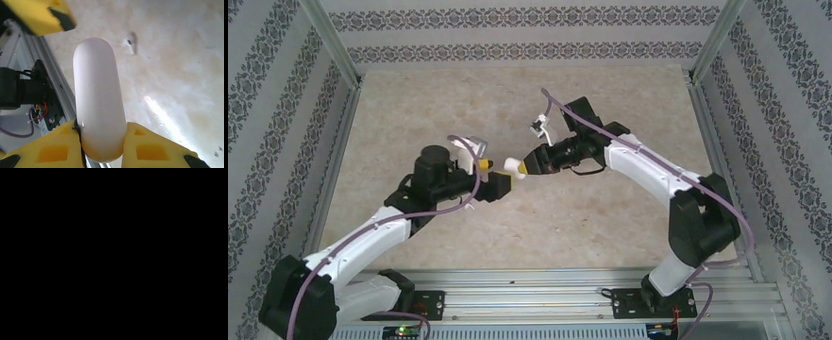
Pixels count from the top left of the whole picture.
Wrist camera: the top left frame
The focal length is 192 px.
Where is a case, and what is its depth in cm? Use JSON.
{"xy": [97, 89], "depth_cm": 8.0}
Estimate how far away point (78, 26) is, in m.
0.426
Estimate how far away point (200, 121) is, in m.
0.219
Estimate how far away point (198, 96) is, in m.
0.223
